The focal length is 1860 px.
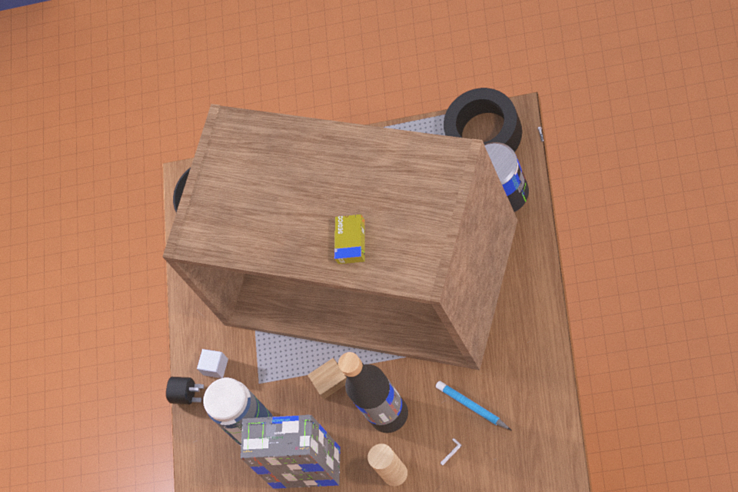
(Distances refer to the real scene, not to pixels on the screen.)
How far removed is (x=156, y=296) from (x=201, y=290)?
1.092 m

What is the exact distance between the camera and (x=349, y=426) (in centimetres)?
277.7

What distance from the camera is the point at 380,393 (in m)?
2.631

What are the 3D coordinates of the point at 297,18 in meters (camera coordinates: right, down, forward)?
(-0.155, -0.491, 4.011)

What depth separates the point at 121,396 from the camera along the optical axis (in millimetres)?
3762

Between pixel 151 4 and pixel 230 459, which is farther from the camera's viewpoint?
pixel 151 4

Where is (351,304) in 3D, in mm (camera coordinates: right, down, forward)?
(-26, 90, 2838)

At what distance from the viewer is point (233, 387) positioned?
2.687m

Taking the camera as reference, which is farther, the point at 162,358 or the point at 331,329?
the point at 162,358

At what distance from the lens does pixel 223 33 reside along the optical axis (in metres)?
4.043

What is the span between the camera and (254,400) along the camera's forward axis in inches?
106.75

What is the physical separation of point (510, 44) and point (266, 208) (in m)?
1.347

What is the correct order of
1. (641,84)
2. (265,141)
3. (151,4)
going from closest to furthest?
(265,141), (641,84), (151,4)

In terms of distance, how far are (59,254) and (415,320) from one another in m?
1.343

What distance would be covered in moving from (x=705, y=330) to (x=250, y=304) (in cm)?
103.3

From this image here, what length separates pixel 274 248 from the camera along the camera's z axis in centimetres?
260.5

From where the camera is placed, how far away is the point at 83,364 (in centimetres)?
381.1
